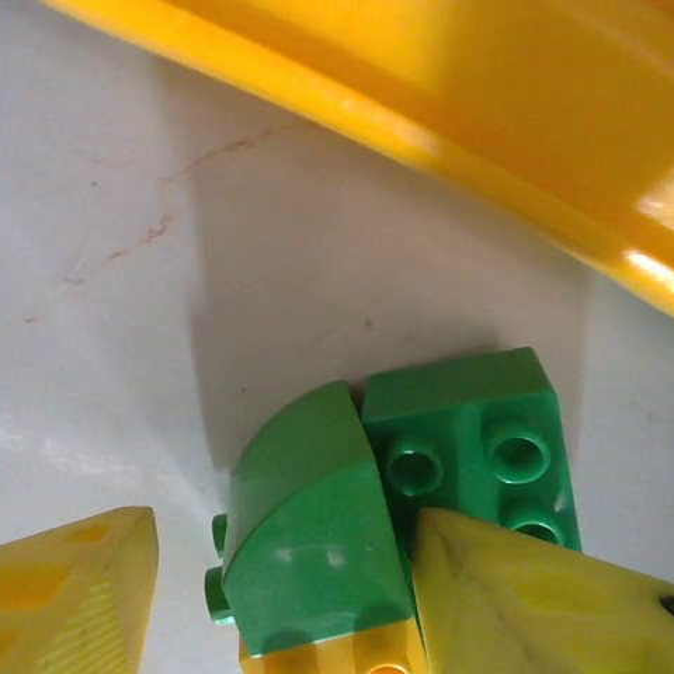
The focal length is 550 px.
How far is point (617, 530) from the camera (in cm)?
12.4
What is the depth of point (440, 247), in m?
0.104
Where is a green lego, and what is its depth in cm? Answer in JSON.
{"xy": [313, 572], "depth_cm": 8.7}
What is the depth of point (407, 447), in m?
0.092
